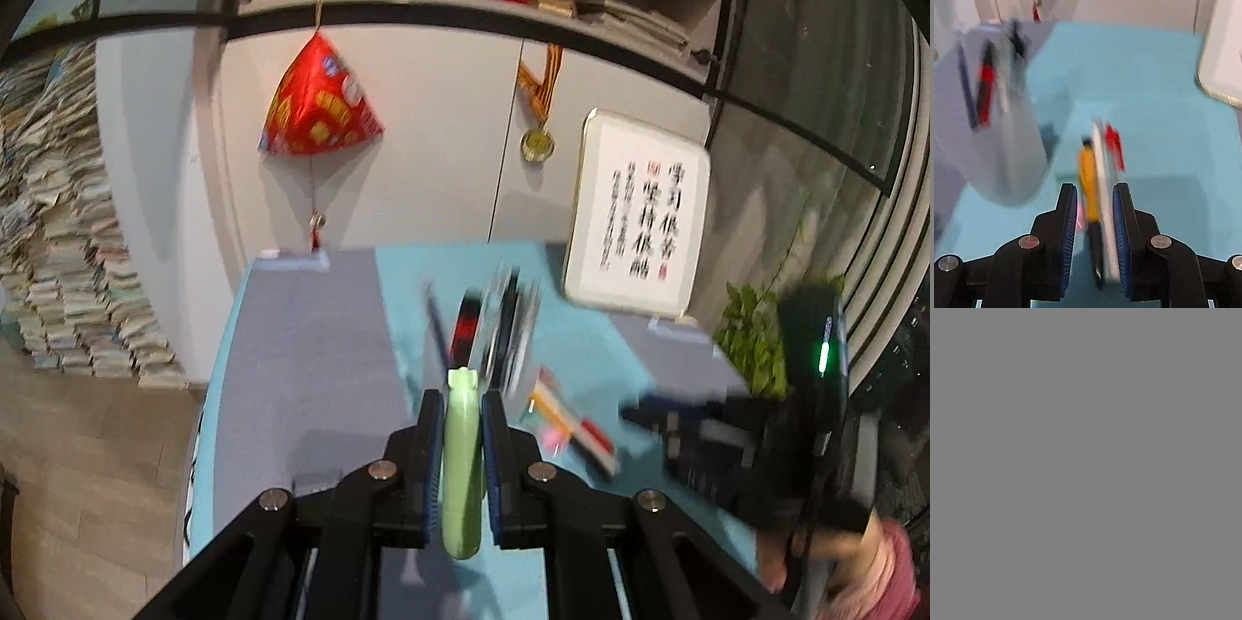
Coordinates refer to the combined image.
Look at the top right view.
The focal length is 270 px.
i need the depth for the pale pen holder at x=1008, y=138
About 0.164m.

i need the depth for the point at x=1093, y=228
About 0.195m.

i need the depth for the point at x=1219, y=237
About 0.185m.

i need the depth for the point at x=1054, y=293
About 0.070m.

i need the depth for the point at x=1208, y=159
About 0.229m.

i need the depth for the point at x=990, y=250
About 0.193m.

